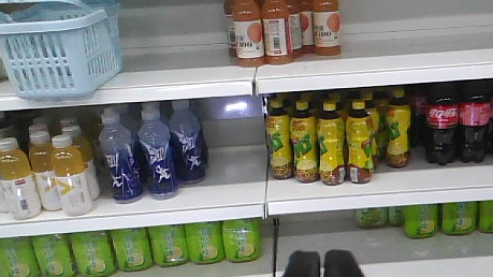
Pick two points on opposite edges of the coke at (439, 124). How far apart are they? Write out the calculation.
Actual span ≈ 8.0 cm
Edges: (425, 124), (458, 124)
Span in the image = 458 - 425 = 33 px
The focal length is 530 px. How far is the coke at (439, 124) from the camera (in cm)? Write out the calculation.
Depth = focal length * actual span / span in the image = 530 * 8.0 / 33 = 128.5 cm
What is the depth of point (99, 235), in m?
1.39
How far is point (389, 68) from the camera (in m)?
1.15
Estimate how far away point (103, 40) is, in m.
1.12
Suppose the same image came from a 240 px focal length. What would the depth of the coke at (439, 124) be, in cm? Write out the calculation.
Depth = focal length * actual span / span in the image = 240 * 8.0 / 33 = 58.2 cm
